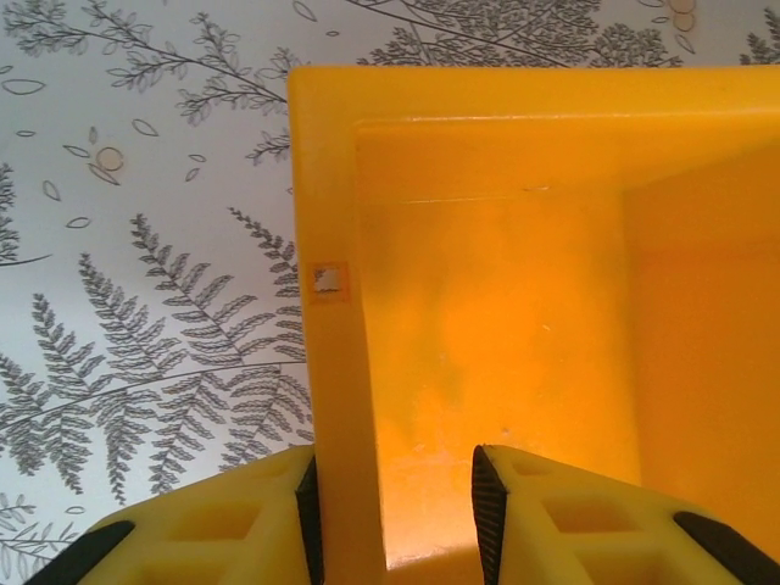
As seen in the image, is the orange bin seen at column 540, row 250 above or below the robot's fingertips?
above

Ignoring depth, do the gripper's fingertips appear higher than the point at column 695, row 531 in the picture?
yes

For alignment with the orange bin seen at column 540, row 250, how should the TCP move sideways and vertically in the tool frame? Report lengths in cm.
4.8 to the right / 1.4 up

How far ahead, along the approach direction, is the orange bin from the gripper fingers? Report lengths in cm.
8.4

